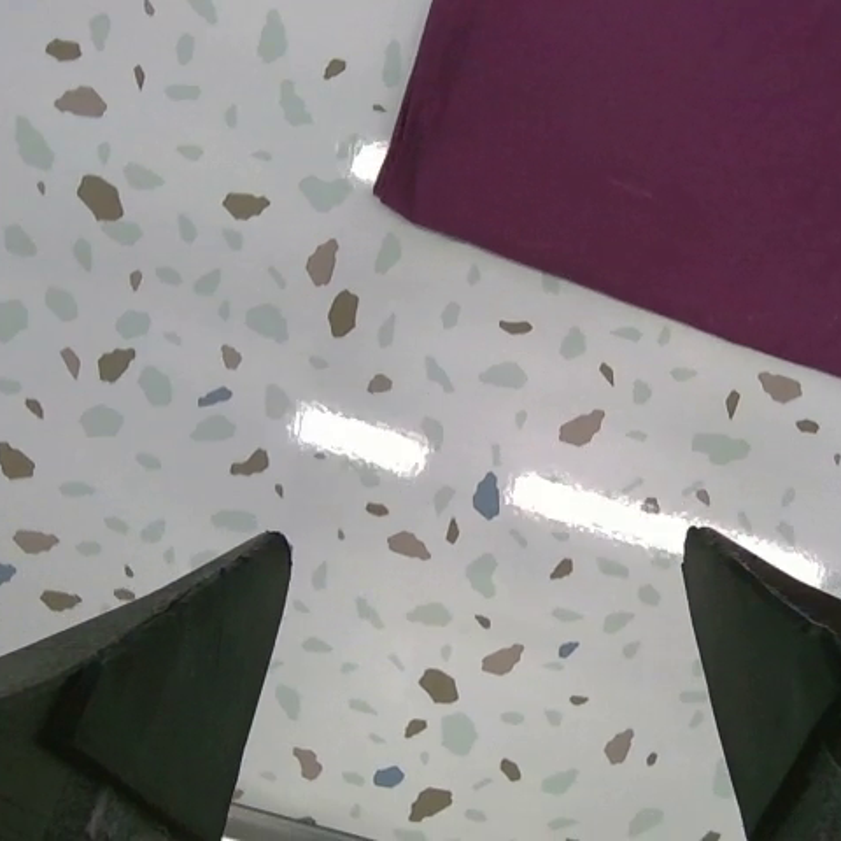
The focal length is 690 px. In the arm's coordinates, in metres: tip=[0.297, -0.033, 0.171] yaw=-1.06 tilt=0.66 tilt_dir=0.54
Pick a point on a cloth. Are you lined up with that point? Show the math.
Cloth: at (822, 183)
Where the gripper would land, going straight down: (510, 416)
Offset right in the picture: about 0.129 m
Offset up in the picture: about 0.100 m
Picture right, in the arm's axes = (cos(yaw), sin(yaw)) = (cos(-1.06), sin(-1.06)) = (0.489, -0.872)
Picture up, in the arm's axes = (-sin(yaw), cos(yaw)) = (0.872, 0.489)
Move = offset right * picture right + offset up * picture up = 0.129 * (0.489, -0.872) + 0.100 * (0.872, 0.489) = (0.150, -0.064) m
Target = tip + move = (0.297, -0.033) + (0.150, -0.064) = (0.447, -0.097) m
Distance to move = sqrt(0.150^2 + (-0.064)^2) = 0.163 m
Lined up (within 0.02 m)? 0.163 >= 0.02, so no
